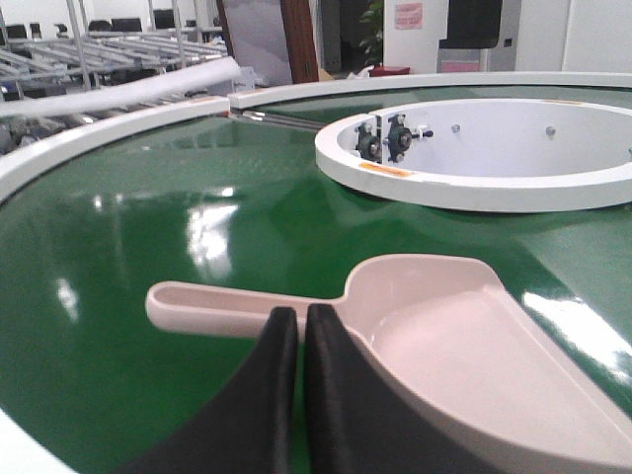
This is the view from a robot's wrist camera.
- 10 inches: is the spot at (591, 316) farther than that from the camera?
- yes
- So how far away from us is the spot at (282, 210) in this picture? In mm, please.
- 661 millimeters
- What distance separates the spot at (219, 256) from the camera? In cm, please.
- 54.6 centimeters
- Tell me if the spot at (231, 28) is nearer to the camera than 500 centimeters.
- yes
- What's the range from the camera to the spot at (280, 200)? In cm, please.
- 69.3 centimeters
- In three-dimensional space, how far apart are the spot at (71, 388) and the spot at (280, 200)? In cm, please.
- 38.8 centimeters
